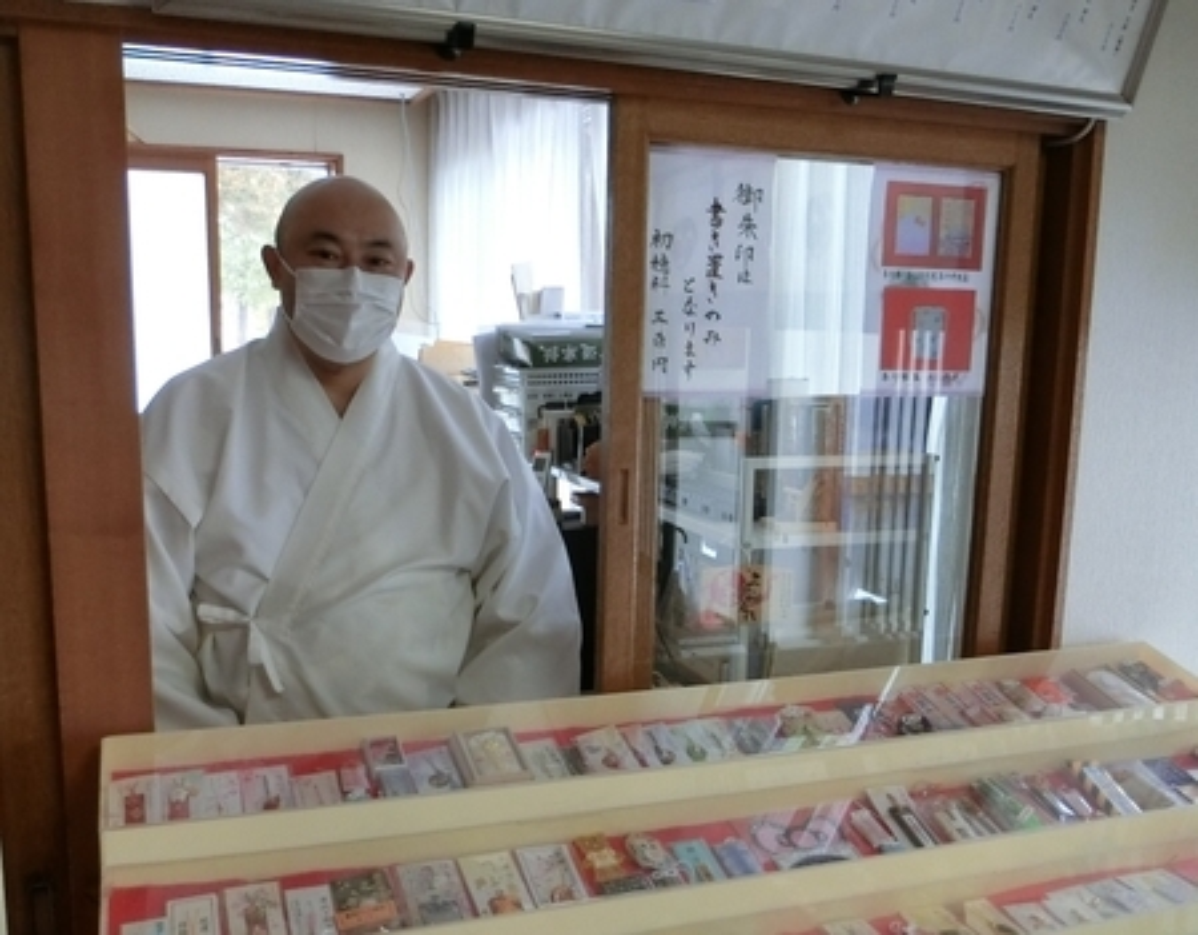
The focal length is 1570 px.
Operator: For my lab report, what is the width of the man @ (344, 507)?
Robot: around 0.60 m
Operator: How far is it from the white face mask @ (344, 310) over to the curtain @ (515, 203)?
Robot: around 2.37 m
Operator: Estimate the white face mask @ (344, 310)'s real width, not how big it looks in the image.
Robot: around 0.16 m
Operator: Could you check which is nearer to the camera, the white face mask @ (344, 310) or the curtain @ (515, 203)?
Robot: the white face mask
